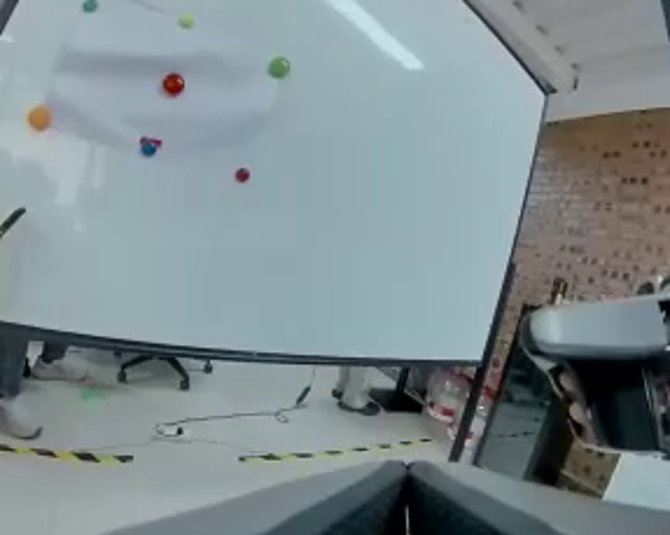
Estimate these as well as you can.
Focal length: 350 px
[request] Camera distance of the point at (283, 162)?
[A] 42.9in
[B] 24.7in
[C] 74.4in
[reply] B
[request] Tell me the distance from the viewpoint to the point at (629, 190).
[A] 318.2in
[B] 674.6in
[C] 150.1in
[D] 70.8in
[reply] D
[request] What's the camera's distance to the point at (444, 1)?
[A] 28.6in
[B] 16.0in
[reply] A
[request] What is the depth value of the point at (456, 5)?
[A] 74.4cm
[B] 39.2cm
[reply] A
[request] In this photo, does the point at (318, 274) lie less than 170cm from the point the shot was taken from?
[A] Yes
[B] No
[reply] A
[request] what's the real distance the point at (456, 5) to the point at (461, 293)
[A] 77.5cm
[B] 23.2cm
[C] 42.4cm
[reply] A
